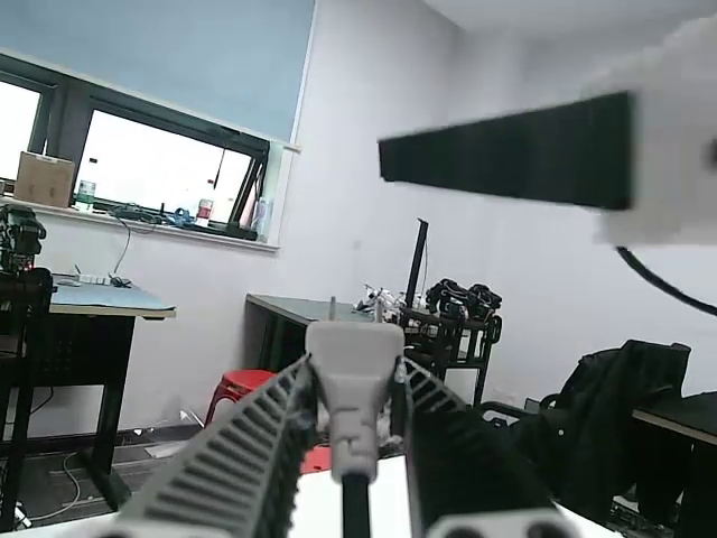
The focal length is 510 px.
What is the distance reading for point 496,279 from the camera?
2.696 metres

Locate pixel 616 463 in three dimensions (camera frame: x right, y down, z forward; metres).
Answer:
(0.754, 0.560, 1.442)

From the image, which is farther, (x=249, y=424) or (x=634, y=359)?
(x=634, y=359)

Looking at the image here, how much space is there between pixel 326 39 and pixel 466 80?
3.133 ft

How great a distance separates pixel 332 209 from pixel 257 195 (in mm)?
386

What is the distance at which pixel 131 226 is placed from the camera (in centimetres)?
198.2

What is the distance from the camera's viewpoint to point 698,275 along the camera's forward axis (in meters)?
2.016

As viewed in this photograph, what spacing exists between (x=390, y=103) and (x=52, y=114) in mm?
1556

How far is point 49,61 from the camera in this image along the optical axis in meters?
1.736

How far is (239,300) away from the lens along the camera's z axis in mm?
2275

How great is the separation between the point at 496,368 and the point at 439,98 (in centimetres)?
153.0

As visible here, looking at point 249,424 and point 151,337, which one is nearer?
point 249,424

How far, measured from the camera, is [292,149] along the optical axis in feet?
7.628

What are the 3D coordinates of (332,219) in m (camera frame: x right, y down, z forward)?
(-0.087, -0.228, 2.524)

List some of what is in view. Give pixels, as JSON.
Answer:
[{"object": "plug", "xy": [353, 374]}]

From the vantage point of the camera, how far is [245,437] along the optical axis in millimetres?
94

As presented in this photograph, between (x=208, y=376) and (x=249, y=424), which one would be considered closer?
(x=249, y=424)

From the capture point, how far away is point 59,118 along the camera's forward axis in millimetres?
1860
